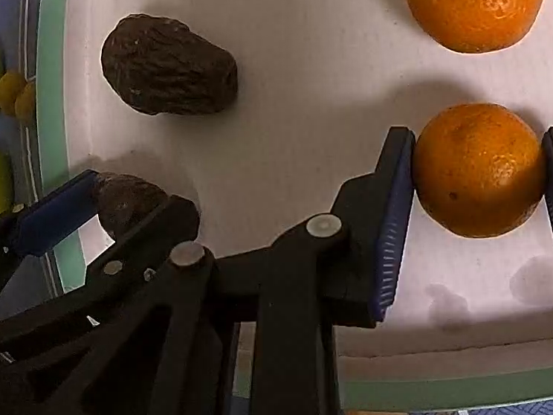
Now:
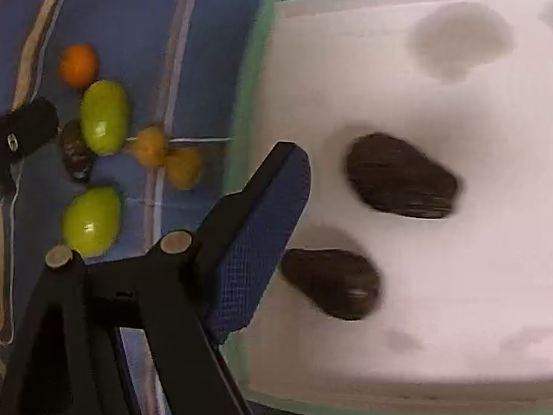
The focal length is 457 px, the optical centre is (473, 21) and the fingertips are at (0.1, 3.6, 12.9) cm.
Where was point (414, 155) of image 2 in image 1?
[162, 34]
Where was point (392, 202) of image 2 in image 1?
[146, 99]
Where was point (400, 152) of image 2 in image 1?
[146, 33]
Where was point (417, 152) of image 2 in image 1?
[176, 28]
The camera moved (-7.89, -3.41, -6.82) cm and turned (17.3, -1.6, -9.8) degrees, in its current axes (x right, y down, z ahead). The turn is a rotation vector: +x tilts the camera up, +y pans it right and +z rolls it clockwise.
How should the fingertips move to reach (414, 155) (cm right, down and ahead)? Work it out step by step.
Same point in image 1: (162, 34)
Lens distortion: too large to triangulate
Estimated depth ≈ 19.9 cm
Right of the camera ≈ -2.7 cm
Down from the camera ≈ 6.0 cm
From the fingertips = (right, down, depth) − fingertips = (-2.7, 6.0, 19.9) − (0.1, 3.6, 12.9) = (-2.8, 2.4, 7.0) cm
Between the fingers? no
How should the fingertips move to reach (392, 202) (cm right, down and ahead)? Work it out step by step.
Same point in image 1: (146, 99)
Lens distortion: too large to triangulate
Estimated depth ≈ 19.0 cm
Right of the camera ≈ -3.6 cm
Down from the camera ≈ 8.0 cm
From the fingertips = (right, down, depth) − fingertips = (-3.6, 8.0, 19.0) − (0.1, 3.6, 12.9) = (-3.7, 4.4, 6.1) cm
Between the fingers? no
